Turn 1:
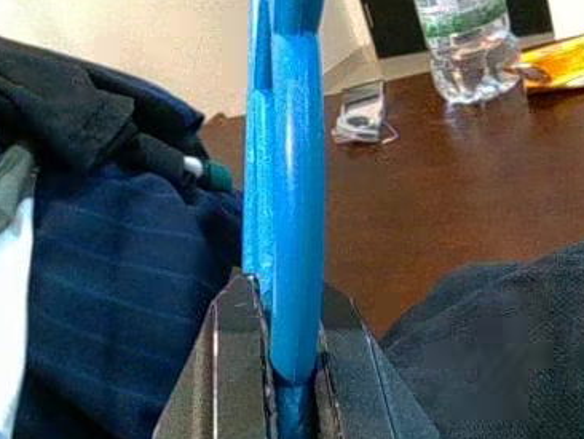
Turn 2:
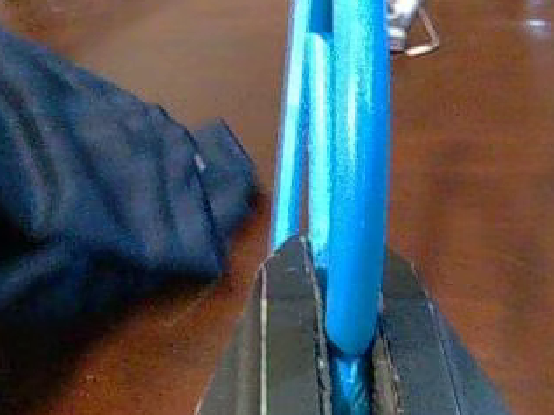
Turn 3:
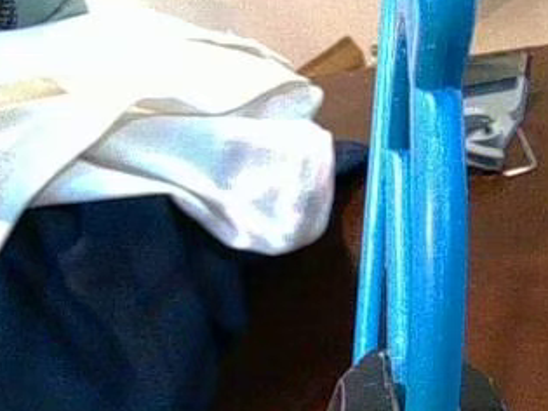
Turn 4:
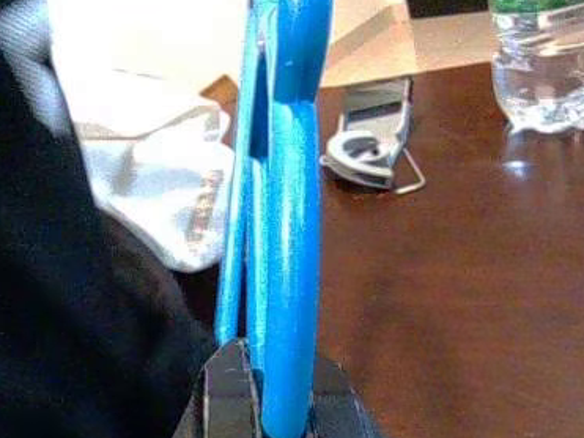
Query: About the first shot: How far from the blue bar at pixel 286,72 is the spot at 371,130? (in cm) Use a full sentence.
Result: Measured point to point, the spot at 371,130 and the blue bar at pixel 286,72 are 56.3 cm apart.
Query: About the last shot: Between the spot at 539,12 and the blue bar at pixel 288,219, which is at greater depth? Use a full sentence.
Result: Seen from the camera, of the spot at 539,12 and the blue bar at pixel 288,219 the further one is the spot at 539,12.
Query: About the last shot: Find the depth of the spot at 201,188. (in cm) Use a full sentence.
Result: Along the camera's viewing axis, the spot at 201,188 is 25.0 cm out.
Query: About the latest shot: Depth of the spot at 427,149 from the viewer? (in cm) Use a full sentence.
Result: The estimated depth of the spot at 427,149 from the camera is 44.5 cm.
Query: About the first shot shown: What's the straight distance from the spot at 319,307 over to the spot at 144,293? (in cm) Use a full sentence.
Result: The estimated distance from the spot at 144,293 to the spot at 319,307 is 23.5 cm.
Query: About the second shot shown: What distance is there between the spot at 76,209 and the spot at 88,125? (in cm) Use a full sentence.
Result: The spot at 76,209 and the spot at 88,125 sit about 5.0 cm from each other.
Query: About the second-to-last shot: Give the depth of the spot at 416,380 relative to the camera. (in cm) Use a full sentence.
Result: From where the picture was taken, the spot at 416,380 is about 7.1 cm away.
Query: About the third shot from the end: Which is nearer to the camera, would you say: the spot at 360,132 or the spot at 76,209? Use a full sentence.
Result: For the spot at 360,132 versus the spot at 76,209, closer to the camera is the spot at 360,132.
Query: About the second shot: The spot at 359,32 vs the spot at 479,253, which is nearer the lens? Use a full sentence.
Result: In the comparison between the spot at 359,32 and the spot at 479,253, the closer to the camera is the spot at 359,32.
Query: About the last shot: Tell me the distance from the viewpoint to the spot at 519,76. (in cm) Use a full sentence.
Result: The spot at 519,76 has a depth from the camera of 40.8 cm.
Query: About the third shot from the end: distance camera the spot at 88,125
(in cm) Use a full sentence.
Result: The spot at 88,125 has a depth from the camera of 30.4 cm.
